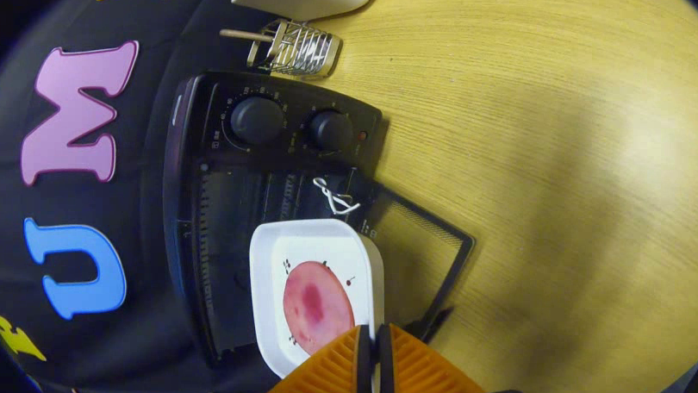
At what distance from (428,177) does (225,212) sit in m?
0.19

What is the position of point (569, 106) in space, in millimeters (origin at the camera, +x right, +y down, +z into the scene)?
(164, -84, 157)

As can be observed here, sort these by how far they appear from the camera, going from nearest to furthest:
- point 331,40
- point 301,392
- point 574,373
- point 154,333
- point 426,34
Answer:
point 301,392 → point 574,373 → point 426,34 → point 331,40 → point 154,333

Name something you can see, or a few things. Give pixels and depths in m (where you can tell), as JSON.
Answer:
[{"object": "white square plate", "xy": [272, 299], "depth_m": 0.238}, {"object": "black toaster oven", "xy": [233, 178], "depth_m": 0.212}, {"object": "wooden handle", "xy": [246, 35]}, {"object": "wooden table", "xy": [552, 152], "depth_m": 0.173}]

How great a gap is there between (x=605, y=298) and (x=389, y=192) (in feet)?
0.74

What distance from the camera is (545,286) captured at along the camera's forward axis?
0.18 meters

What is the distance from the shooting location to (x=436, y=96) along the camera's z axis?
0.816ft

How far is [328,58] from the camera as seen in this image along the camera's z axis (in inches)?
13.71

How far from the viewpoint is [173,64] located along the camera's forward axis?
494mm

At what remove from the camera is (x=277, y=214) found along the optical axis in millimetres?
264

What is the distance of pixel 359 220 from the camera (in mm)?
272

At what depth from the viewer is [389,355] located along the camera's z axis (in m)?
0.10

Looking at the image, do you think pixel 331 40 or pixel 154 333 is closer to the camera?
pixel 331 40

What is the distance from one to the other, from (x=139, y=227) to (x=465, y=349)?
74.7 centimetres

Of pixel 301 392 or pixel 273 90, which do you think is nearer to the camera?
pixel 301 392

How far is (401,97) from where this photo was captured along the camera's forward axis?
11.02 inches

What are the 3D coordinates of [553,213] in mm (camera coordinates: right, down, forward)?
(156, 12, 175)

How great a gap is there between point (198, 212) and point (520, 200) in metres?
0.25
